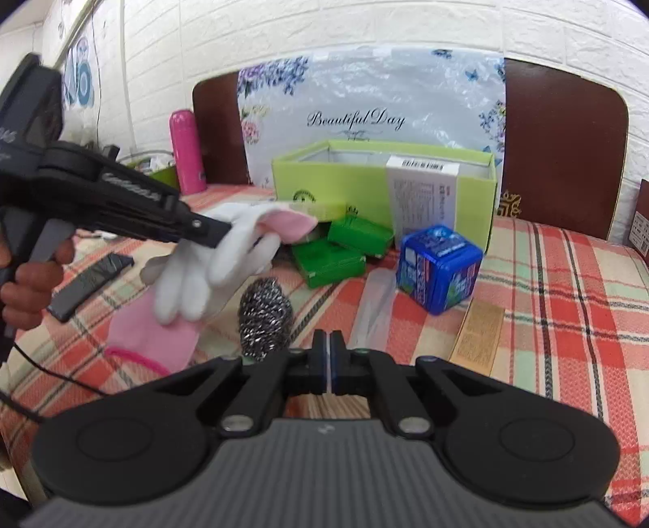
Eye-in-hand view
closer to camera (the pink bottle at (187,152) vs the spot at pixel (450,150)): the spot at pixel (450,150)
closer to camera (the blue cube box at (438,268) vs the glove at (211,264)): the glove
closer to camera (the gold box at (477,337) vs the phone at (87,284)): the gold box
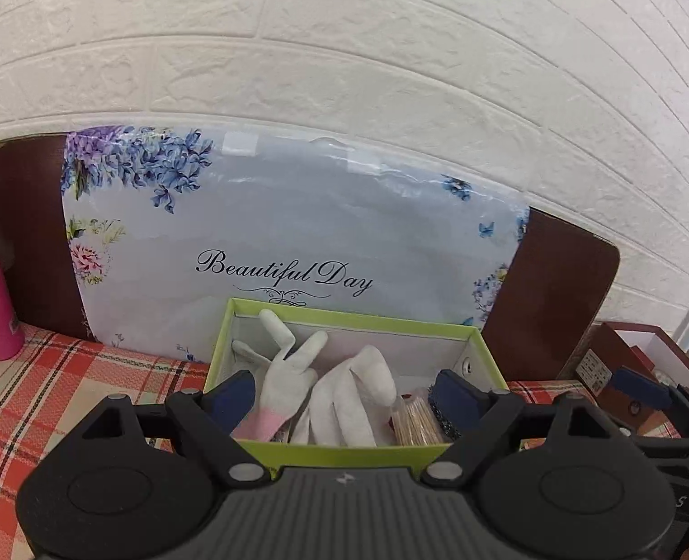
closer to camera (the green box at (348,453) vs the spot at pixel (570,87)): the green box at (348,453)
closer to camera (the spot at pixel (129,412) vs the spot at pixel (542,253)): the spot at pixel (129,412)
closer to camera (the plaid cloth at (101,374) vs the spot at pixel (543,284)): the plaid cloth at (101,374)
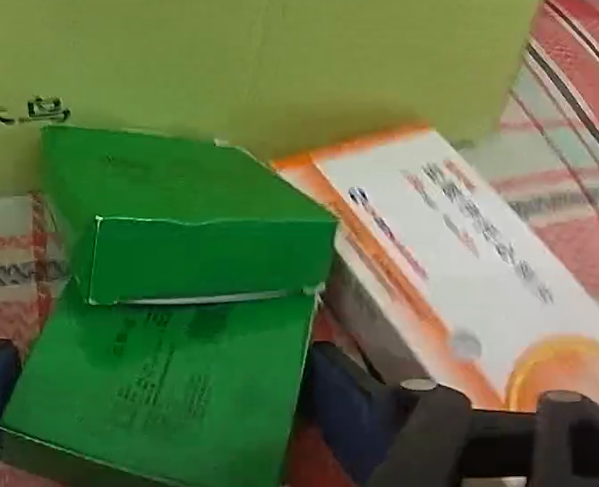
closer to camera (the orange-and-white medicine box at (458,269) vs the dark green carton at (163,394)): the dark green carton
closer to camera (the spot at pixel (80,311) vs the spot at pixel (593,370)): the spot at pixel (80,311)
